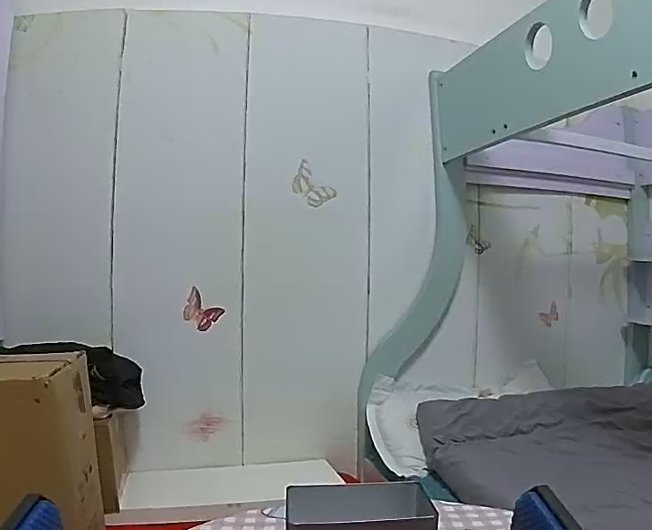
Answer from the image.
Operator: Could you estimate how far the point at <568, 135> is from the camera? Roughly is fine.
Robot: 1.5 m
Operator: how far away is the point at <244, 319> from the camera in this shot
Roughly is fine.
Robot: 1.7 m
Operator: How distant is the point at <293, 472> from the point at <497, 326>? Roughly is fine.
Robot: 0.8 m
Operator: hey which is further back, the point at <293, 472> or the point at <574, 497>
Robot: the point at <293, 472>
Operator: In this photo, does the point at <25, 66> lie less than 3 m from the point the shot was taken from? Write 1 for yes and 0 for no.
Robot: 1
